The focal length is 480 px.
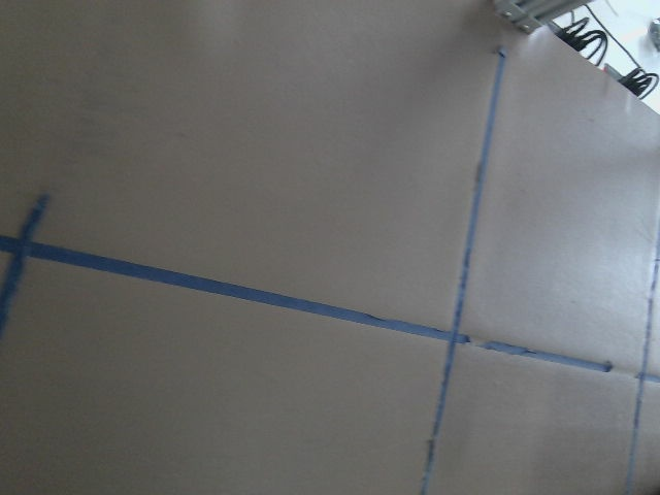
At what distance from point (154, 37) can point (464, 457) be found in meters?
0.552

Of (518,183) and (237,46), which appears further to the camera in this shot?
(518,183)

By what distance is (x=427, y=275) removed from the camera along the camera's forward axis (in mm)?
550

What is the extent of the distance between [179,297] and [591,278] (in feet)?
1.956

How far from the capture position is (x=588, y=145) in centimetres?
69.0

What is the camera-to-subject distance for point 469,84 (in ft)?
1.889

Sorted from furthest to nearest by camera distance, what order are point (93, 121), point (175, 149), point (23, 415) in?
point (175, 149)
point (93, 121)
point (23, 415)

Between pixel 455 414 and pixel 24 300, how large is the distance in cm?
46.4

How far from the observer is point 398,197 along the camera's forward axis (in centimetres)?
52.3

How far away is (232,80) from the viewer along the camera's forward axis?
0.409 m

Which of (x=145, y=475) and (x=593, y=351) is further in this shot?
(x=593, y=351)

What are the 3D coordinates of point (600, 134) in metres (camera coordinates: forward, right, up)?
(0.704, 0.398, 0.170)

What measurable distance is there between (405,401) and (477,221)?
23.4 centimetres

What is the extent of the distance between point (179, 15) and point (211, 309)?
0.238 metres

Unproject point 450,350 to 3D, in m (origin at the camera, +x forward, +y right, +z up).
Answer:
(0.571, 0.142, -0.119)

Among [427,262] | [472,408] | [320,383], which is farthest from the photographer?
[472,408]

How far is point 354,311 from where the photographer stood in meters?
0.488

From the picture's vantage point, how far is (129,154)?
36.0 cm

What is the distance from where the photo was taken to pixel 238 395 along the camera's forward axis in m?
0.412

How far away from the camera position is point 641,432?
78.2 centimetres

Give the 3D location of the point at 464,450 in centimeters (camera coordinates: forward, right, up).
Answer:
(58.0, 16.2, -24.2)

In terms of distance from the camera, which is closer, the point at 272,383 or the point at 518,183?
the point at 272,383

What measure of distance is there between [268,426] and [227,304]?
0.389ft
